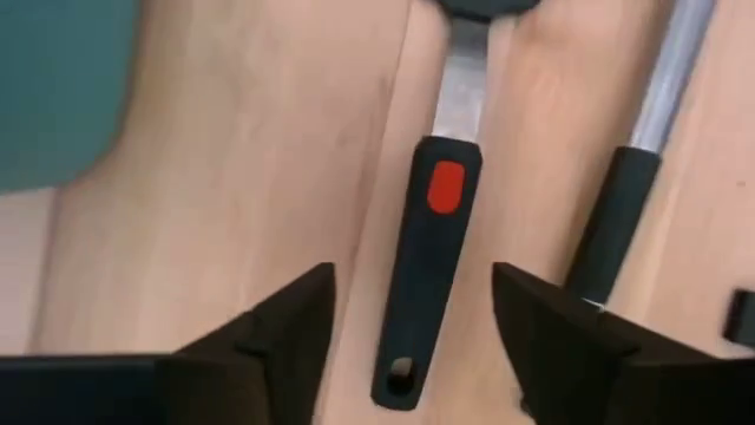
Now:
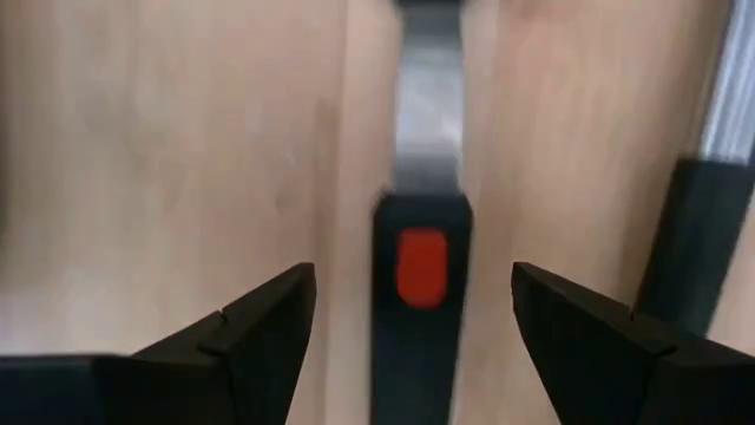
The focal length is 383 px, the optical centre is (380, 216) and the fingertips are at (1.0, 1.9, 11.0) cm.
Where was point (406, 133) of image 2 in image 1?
[442, 107]
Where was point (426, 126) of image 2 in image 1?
[456, 104]
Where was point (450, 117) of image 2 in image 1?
[472, 100]
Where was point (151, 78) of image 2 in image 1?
[260, 41]
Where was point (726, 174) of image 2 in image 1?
[643, 158]
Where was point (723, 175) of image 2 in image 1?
[642, 158]
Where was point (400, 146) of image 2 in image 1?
[440, 111]
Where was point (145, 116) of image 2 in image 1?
[250, 67]
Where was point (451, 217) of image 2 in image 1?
[467, 162]
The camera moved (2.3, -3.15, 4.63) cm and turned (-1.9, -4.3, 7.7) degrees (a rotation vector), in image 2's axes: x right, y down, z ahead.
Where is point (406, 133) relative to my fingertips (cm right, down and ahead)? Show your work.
In image 1: (442, 107)
Lens distortion: small
With the camera's turn undone = (442, 107) rotated by (1.9, 4.3, -7.7) degrees = (456, 82)
Parallax in y = 82 - 133 = -51 px
Pixels from centre = 82 - 216 = -134 px
Depth = (focal length · move down - pixels from centre · move ahead) / parallax = (383 · (-3.15) - (-134) · 4.63) / (-51) = (-1206.45 - (-620.42)) / (-51) = -586.03 / (-51) = 11.5 cm
Right of the camera = (x - centre x) · depth / focal length = (406 - 380) · 11.5 / 383 = 0.8 cm
Down from the camera = (y - centre y) · depth / focal length = (133 - 216) · 11.5 / 383 = -2.5 cm
Offset = (right, down, depth) - fingertips = (0.8, -2.5, 11.5) - (1.0, 1.9, 11.0) = (-0.2, -4.4, 0.5) cm
Between the fingers? no
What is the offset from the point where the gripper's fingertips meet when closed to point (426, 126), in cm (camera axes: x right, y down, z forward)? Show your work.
In image 1: (456, 104)
Lens distortion: small
With the camera's turn undone = (456, 104) rotated by (1.9, 4.3, -7.7) degrees = (470, 77)
Parallax in y = 77 - 126 = -49 px
Pixels from centre = 77 - 216 = -139 px
Depth = (focal length · move down - pixels from centre · move ahead) / parallax = (383 · (-3.15) - (-139) · 4.63) / (-49) = (-1206.45 - (-643.57)) / (-49) = -562.88 / (-49) = 11.5 cm
Right of the camera = (x - centre x) · depth / focal length = (426 - 380) · 11.5 / 383 = 1.4 cm
Down from the camera = (y - centre y) · depth / focal length = (126 - 216) · 11.5 / 383 = -2.7 cm
Offset = (right, down, depth) - fingertips = (1.4, -2.7, 11.5) - (1.0, 1.9, 11.0) = (0.4, -4.6, 0.5) cm
Between the fingers? no
